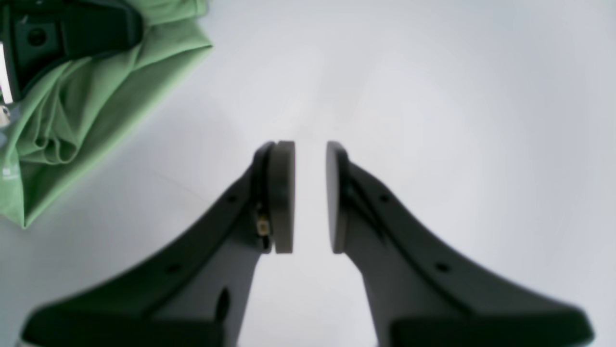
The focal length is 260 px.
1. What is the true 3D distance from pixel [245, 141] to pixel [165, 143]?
2.2 inches.
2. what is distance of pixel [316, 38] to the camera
8.6 inches.
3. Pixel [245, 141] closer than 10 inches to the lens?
Yes.
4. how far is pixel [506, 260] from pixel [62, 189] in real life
13.1 inches.
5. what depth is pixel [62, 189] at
6.7 inches.
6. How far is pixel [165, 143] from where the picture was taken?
7.5 inches.
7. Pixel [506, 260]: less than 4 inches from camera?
No.
